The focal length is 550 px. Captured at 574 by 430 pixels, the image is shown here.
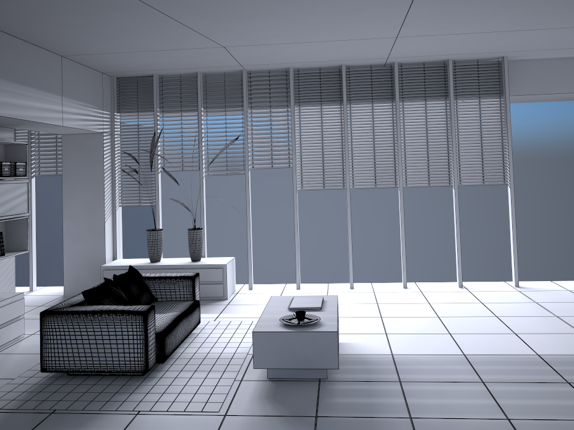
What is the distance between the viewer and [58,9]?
4483 mm

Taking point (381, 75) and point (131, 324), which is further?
point (381, 75)

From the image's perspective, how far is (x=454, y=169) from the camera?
23.9ft

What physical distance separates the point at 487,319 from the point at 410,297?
3.93 feet

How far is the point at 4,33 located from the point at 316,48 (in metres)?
3.33

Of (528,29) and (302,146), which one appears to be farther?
(302,146)

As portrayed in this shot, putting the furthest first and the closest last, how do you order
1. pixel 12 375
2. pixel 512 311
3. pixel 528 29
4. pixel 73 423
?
pixel 512 311, pixel 528 29, pixel 12 375, pixel 73 423

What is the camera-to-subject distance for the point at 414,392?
13.4 ft

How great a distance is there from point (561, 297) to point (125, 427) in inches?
208

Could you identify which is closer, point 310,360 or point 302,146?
point 310,360

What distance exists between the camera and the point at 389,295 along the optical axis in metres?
7.07

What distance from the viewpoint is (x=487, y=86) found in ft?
23.8

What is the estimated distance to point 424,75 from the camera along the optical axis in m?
7.32

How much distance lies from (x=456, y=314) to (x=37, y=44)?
5.38 m

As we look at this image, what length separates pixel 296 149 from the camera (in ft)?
24.8

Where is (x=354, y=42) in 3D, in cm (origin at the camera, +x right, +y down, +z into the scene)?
(78, -197, 606)

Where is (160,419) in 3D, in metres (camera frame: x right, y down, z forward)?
(-0.83, 1.33, 3.77)

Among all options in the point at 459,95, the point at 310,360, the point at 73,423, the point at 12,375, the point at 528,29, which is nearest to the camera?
the point at 73,423

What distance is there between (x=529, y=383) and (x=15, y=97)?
17.2 feet

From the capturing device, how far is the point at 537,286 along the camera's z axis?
7.30 m

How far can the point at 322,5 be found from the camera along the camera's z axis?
15.1 feet

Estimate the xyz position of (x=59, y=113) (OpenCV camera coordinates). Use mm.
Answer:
(-2647, -1180, 6230)

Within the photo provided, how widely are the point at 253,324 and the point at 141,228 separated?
47.0 ft
